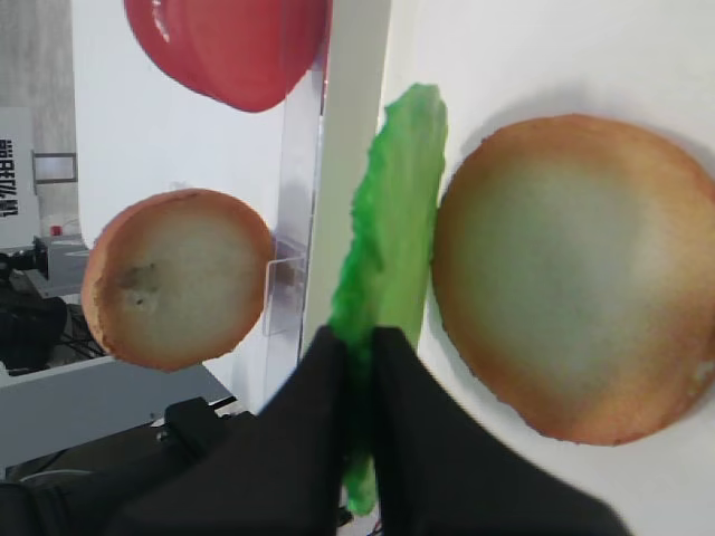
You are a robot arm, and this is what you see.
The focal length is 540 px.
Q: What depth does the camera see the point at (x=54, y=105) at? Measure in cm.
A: Looks like 372.1cm.
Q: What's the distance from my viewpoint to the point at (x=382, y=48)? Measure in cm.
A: It's 22.7cm away.
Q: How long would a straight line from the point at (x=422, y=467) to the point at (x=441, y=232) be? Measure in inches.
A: approx 5.2in
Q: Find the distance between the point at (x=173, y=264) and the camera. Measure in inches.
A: About 10.3in from the camera.
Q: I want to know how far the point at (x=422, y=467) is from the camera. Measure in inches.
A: Somewhere near 2.6in.
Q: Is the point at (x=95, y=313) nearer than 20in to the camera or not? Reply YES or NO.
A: YES.
